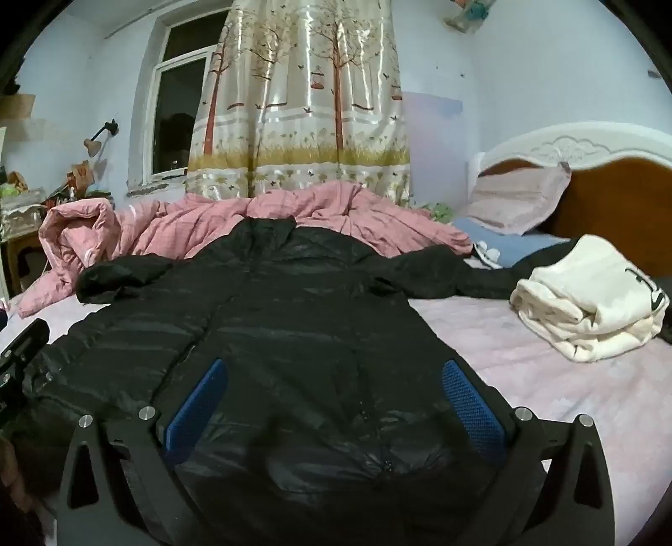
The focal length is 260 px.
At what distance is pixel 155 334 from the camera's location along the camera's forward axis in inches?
10.26

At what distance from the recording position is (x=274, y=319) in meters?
0.320

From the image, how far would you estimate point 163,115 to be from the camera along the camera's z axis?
1.247m

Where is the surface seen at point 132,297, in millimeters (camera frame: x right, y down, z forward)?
(-400, 26, 393)

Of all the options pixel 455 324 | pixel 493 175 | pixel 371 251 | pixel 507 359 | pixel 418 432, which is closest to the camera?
pixel 418 432

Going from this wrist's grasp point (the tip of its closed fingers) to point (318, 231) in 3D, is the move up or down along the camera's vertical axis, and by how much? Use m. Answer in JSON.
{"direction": "up", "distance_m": 0.160}

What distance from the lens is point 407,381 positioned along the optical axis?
0.650 ft

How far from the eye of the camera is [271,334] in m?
0.280

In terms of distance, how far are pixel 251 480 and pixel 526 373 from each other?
0.900 ft

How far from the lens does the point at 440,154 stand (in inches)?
50.10

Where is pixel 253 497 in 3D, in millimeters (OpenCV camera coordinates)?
(-44, 115, 98)

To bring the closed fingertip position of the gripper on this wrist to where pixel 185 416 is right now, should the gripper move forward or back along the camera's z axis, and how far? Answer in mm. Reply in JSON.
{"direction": "back", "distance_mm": 63}

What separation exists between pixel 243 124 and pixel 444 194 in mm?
1171

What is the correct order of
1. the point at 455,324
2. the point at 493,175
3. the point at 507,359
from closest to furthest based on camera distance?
1. the point at 507,359
2. the point at 455,324
3. the point at 493,175

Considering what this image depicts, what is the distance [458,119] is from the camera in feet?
3.924

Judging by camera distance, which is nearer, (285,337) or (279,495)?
(279,495)

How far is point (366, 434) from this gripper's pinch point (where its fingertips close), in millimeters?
67

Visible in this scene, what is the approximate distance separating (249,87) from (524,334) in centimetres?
150.0

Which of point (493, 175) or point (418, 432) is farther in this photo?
point (493, 175)

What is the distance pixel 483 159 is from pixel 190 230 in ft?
4.810

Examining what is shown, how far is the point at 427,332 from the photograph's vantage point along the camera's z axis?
295 millimetres

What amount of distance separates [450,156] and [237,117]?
118.9 cm

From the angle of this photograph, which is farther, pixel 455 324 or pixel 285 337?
pixel 455 324

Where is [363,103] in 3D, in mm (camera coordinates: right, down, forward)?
(148, -937, 1102)

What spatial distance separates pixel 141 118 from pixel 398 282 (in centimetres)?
205.5

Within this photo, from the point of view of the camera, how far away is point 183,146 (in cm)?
134.0

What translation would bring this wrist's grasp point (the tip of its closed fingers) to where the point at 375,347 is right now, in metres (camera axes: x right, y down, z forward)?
(0.040, 0.029, 0.129)
